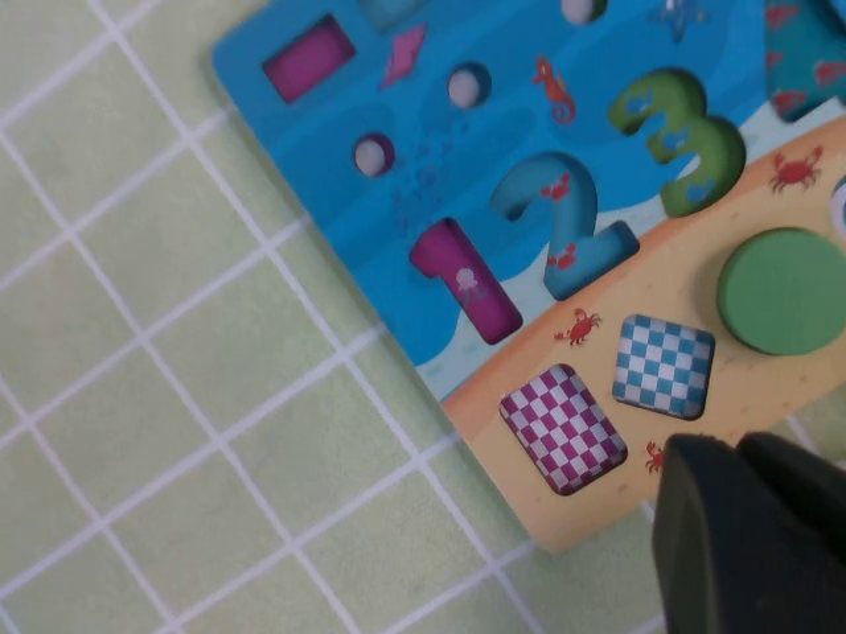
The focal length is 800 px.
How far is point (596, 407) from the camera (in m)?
0.233
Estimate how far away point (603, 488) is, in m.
0.234
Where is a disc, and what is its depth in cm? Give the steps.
Position in the image: (787, 292)
Opposite edges: (781, 229), (781, 354)
Size in the image = 354 - 229 = 125 px
Physical size ~ 3.4 cm
Depth = focal length * physical size / size in the image = 800 * 3.4 / 125 = 21.8 cm
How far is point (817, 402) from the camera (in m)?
0.228
